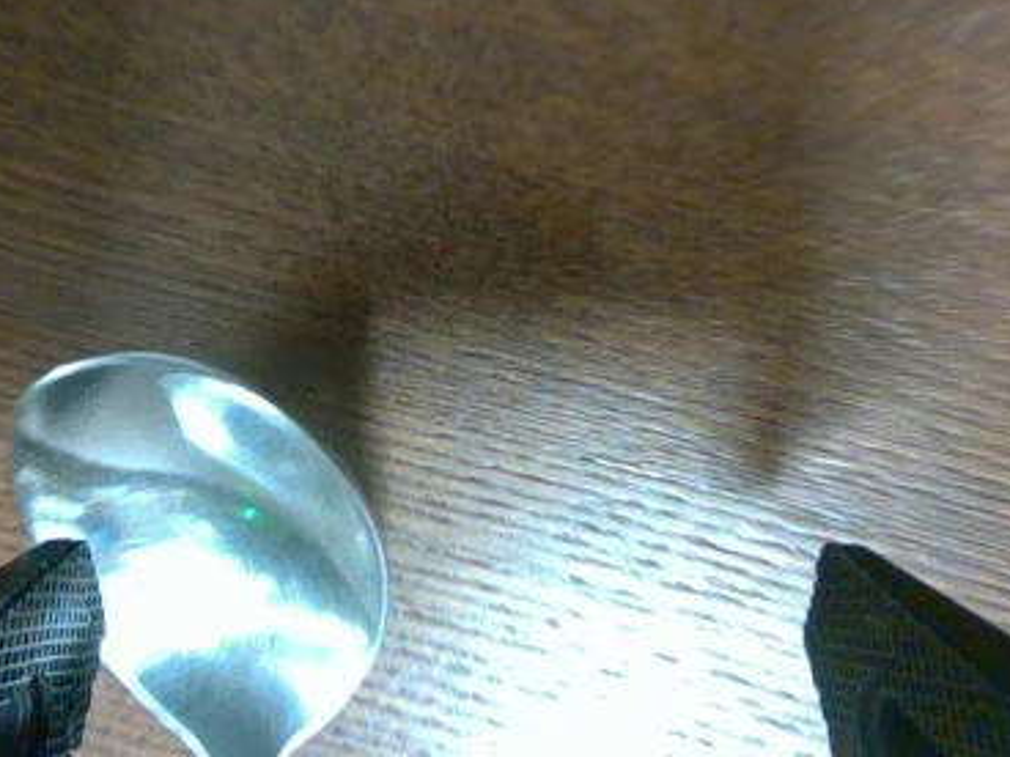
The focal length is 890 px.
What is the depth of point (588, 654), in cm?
11.7
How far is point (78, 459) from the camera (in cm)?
11.0
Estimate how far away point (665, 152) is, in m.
0.103
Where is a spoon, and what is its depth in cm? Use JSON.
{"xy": [168, 473], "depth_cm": 10.9}
